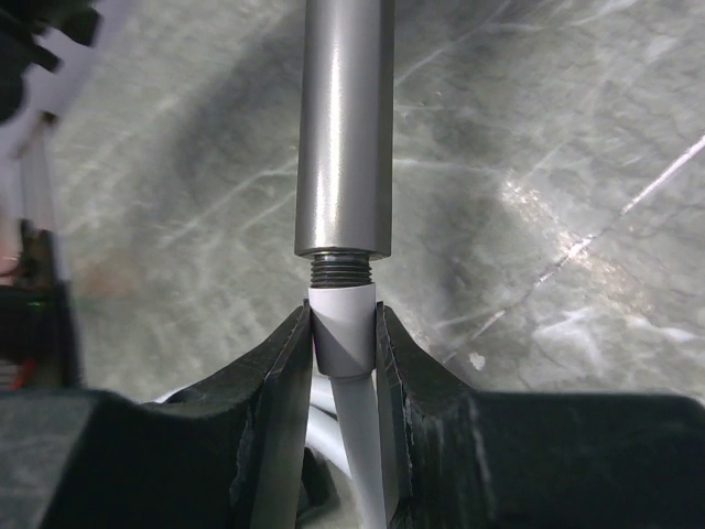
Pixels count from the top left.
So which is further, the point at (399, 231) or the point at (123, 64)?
the point at (123, 64)
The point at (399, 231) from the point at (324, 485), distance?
about 11.9 centimeters
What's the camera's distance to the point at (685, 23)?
about 15.7 centimeters
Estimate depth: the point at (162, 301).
about 29.7 centimeters
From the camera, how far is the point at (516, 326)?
about 16.4 centimeters
